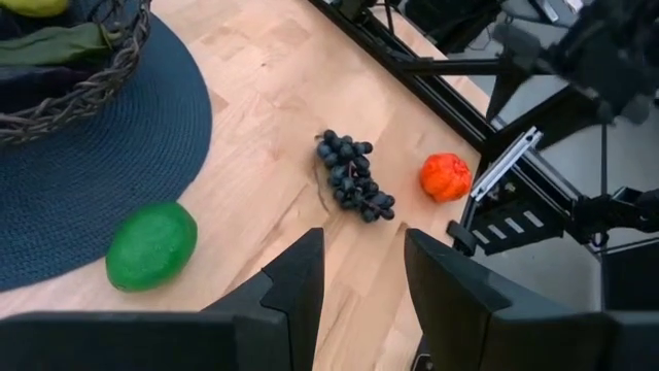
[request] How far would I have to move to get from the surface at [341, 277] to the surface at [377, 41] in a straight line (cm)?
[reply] approximately 42.2 centimetres
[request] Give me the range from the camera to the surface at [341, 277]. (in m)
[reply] approximately 0.400 metres
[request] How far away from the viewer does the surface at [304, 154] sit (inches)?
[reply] approximately 17.7 inches
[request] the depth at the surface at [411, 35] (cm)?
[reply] approximately 68.3 centimetres
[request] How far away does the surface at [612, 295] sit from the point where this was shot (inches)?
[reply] approximately 86.1 inches
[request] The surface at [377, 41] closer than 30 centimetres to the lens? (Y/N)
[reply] N
